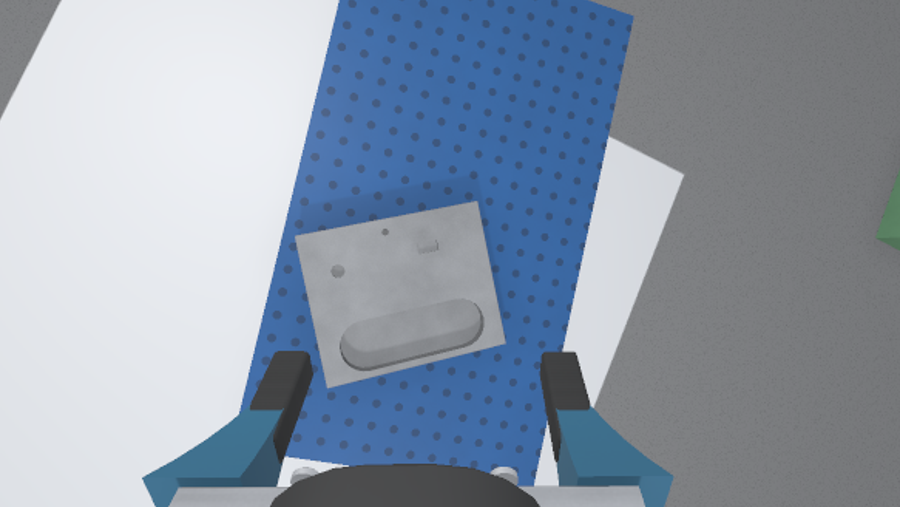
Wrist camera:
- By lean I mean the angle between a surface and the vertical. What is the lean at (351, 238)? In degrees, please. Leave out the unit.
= 90
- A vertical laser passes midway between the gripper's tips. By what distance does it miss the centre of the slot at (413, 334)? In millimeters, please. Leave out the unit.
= 45
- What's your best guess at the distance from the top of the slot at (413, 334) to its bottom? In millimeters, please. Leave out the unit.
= 14
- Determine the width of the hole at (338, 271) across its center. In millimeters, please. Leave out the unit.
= 10
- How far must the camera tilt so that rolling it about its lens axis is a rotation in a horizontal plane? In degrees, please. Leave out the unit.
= 9
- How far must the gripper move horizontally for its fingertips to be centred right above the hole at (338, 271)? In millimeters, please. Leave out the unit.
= 40
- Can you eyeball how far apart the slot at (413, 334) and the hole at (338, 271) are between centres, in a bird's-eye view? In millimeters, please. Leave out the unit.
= 80
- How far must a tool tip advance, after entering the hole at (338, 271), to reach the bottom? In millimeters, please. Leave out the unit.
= 5
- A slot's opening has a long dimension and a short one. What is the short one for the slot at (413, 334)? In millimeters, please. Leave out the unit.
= 41
